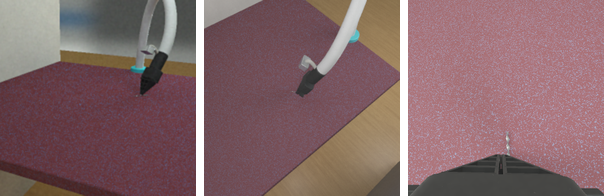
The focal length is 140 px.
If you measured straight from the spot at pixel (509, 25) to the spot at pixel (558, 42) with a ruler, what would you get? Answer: approx 9.8 cm
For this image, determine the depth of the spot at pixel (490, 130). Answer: It's roughly 16.7 cm from the lens.
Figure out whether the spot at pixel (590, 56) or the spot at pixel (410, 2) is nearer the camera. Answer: Closer: the spot at pixel (590, 56)
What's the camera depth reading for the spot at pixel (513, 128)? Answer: Estimated at 16.4 cm.
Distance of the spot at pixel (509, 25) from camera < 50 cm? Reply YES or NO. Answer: YES
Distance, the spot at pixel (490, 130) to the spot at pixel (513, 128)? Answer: Close to 2.9 cm.
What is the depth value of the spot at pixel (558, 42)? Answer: It's 22.1 cm away.
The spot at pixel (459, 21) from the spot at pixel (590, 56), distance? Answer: 25.5 cm
